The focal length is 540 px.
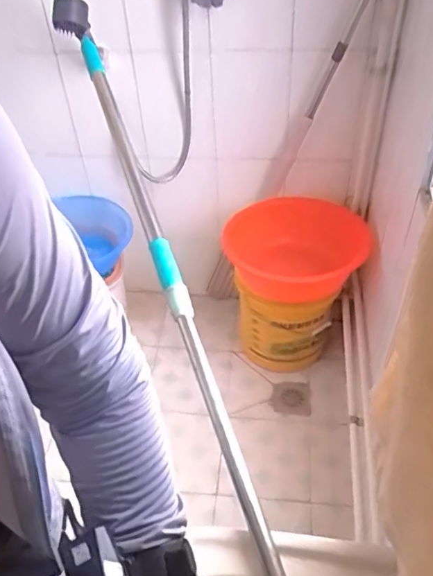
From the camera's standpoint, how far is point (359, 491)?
1342 mm

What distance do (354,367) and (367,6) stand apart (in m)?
0.850

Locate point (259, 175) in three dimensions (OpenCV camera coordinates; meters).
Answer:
(0.117, -0.302, 1.496)

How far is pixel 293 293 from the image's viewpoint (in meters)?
1.271

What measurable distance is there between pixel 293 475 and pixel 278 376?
37.0cm

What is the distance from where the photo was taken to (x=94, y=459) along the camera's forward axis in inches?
14.32

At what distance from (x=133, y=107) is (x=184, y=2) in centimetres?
31.2

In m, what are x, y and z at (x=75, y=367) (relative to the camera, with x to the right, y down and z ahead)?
(-0.090, 0.051, 0.345)

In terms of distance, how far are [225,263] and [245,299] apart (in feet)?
0.862

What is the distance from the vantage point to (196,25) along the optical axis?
1.247m

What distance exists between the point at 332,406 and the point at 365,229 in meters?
0.519

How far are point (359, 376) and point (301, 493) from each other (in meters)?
0.342

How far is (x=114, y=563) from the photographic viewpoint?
336 mm

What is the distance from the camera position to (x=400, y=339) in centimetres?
31.0

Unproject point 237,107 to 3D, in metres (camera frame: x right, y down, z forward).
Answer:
(0.054, -0.456, 1.414)

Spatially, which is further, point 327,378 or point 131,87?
point 327,378

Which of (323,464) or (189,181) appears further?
(189,181)

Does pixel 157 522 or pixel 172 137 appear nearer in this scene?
pixel 157 522

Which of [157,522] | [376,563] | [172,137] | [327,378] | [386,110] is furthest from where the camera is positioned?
[327,378]

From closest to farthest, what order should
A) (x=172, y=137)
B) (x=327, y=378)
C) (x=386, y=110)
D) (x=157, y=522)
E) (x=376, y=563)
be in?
1. (x=157, y=522)
2. (x=376, y=563)
3. (x=386, y=110)
4. (x=172, y=137)
5. (x=327, y=378)

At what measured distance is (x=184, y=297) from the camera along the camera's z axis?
71.4 cm

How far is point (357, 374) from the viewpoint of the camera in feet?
4.754

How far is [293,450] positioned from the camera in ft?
4.514
